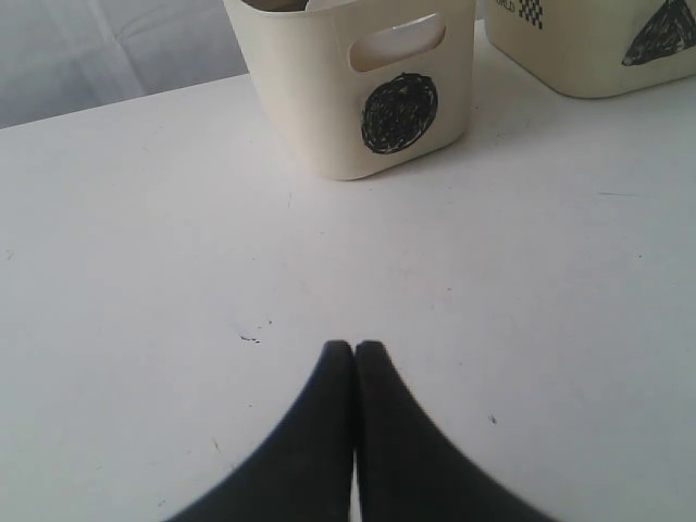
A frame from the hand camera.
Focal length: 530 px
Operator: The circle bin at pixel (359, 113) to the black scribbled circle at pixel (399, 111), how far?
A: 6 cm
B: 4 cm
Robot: B: 4 cm
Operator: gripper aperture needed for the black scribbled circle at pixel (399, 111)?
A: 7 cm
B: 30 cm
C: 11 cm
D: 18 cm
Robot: A: 7 cm
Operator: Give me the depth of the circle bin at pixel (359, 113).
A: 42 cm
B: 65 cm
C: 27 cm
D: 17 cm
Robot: A: 42 cm
